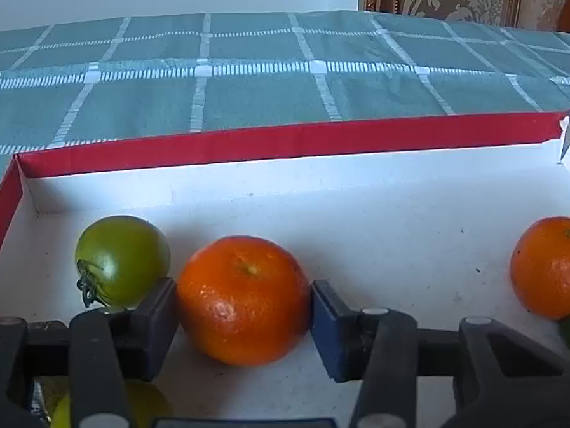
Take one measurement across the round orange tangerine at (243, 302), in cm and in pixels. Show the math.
Real size ≈ 4.2 cm
Opposite edges: (243, 236), (243, 366)
Size in the image = 366 - 236 = 130 px
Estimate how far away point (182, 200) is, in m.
0.222
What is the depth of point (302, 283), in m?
0.144
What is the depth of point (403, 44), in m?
0.432
